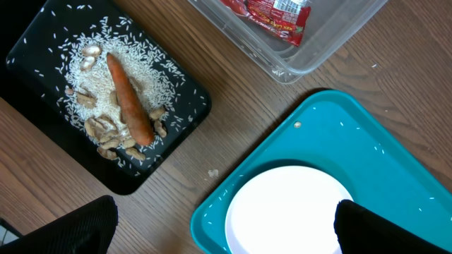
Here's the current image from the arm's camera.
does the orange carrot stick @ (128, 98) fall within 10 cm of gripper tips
No.

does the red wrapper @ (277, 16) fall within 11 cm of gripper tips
No.

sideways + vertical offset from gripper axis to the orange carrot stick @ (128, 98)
Left by 12.9 cm / down by 2.5 cm.

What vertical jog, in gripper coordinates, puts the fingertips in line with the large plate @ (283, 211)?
Down by 18.4 cm.

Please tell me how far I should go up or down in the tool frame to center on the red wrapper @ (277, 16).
Up by 7.2 cm.

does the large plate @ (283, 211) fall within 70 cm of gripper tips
Yes.

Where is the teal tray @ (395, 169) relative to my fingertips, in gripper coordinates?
Right by 23.9 cm / down by 12.2 cm / forward by 19.2 cm.

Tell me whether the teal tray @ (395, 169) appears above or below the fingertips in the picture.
Above.

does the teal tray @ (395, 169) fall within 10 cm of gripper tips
No.

